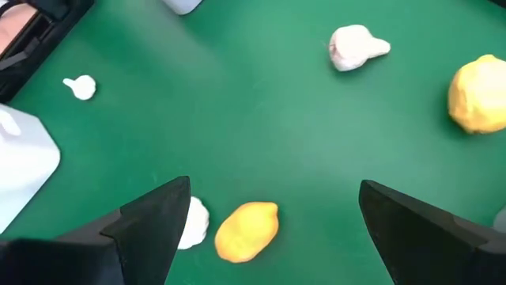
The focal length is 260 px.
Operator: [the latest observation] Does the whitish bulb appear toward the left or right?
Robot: right
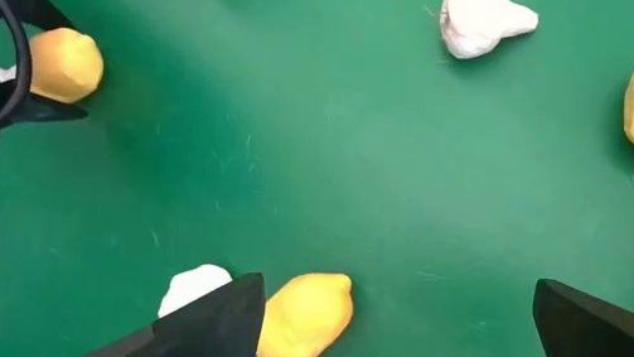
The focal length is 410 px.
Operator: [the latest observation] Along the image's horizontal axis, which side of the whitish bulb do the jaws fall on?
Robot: left
